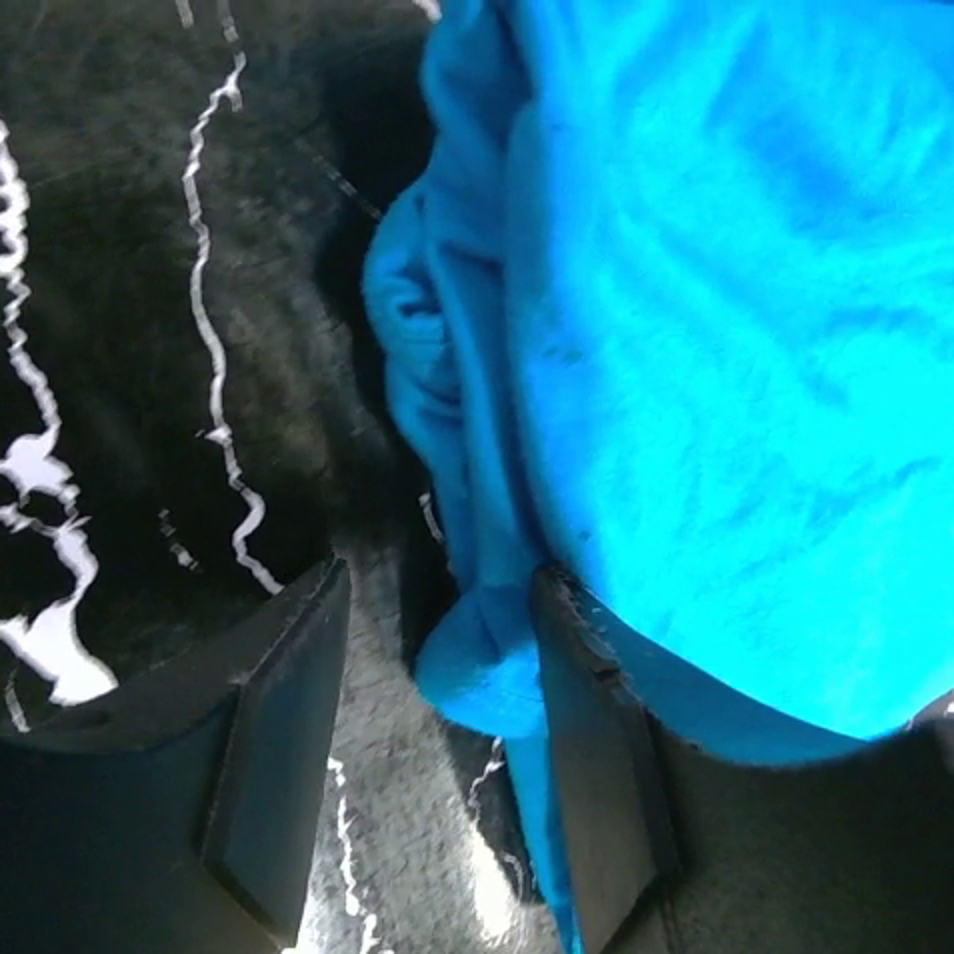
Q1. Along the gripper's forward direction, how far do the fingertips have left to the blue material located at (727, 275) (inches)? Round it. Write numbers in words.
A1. Two inches.

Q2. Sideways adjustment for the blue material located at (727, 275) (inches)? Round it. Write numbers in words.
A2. Right by two inches.

